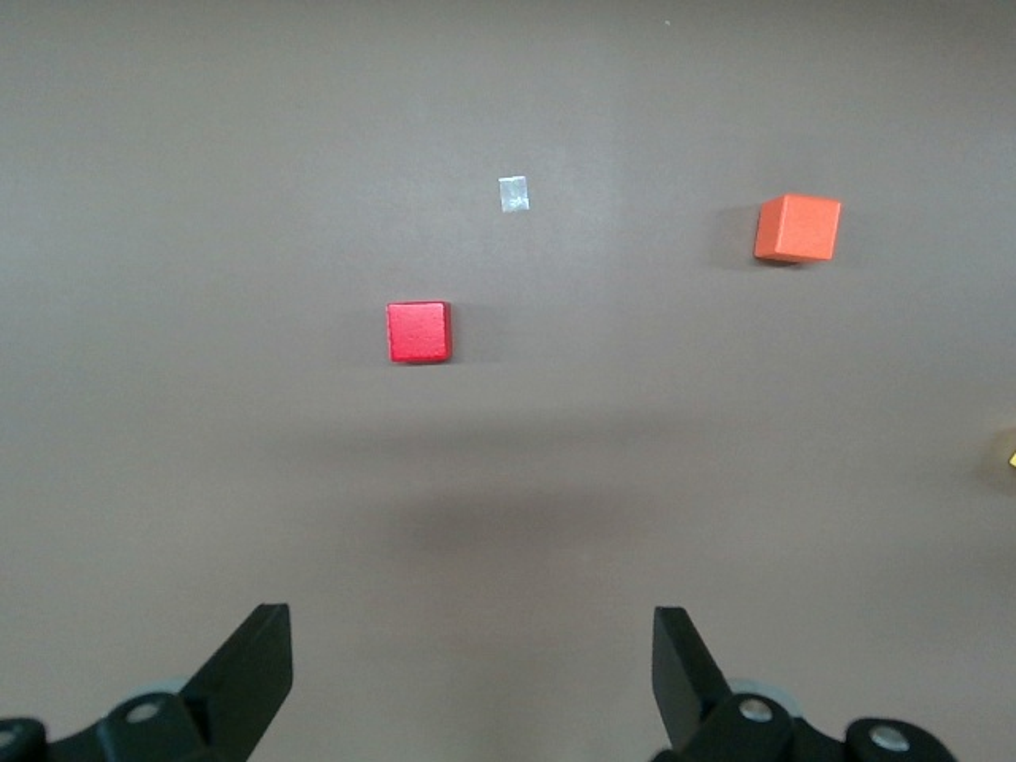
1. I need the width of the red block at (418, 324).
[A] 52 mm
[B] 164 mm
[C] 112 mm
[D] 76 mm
A
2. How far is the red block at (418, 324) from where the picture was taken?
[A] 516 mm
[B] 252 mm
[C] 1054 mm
A
